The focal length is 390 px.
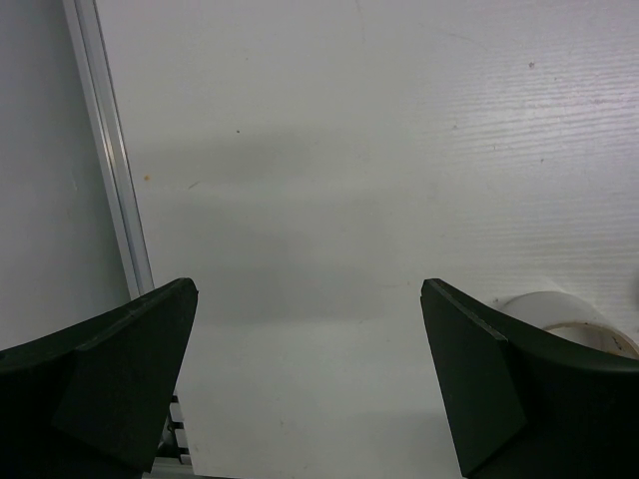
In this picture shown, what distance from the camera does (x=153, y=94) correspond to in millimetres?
277

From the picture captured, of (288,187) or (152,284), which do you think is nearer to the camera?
(288,187)

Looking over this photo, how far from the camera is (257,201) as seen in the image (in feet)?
0.927

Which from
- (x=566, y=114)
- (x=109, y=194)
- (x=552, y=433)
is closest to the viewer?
(x=552, y=433)

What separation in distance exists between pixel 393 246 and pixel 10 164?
1.009ft

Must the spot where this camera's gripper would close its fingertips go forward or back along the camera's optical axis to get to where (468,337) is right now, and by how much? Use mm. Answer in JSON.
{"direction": "back", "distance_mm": 47}

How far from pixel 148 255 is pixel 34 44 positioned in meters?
0.190

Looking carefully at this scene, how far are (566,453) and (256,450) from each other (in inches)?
12.82

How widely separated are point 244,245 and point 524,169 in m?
0.199

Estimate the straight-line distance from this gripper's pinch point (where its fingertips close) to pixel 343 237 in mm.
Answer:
132

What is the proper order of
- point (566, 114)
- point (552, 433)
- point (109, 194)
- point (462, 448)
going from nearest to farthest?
point (552, 433) < point (462, 448) < point (566, 114) < point (109, 194)

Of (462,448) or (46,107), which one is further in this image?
(46,107)

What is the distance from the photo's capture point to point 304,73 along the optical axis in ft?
0.837

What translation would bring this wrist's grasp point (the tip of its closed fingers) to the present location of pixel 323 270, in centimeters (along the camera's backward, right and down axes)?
(-13.7, 0.7, 0.3)

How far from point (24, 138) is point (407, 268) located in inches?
12.72

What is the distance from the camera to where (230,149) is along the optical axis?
0.277 m

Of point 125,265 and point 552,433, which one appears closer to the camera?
point 552,433

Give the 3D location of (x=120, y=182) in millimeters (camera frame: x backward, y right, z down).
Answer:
(-303, -158, -49)

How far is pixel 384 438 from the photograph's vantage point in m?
0.313

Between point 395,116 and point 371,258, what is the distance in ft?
0.320

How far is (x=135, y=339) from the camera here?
104mm

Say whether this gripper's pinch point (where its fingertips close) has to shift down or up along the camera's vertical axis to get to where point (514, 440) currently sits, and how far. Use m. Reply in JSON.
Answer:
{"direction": "down", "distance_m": 0.024}

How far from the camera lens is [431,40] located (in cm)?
23.7

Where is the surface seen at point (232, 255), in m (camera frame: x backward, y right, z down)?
(-0.297, -0.068, 0.008)

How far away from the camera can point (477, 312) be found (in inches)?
4.10

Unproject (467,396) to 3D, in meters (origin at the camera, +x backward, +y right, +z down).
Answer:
(-0.104, 0.039, 0.041)

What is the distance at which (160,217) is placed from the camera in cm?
30.0
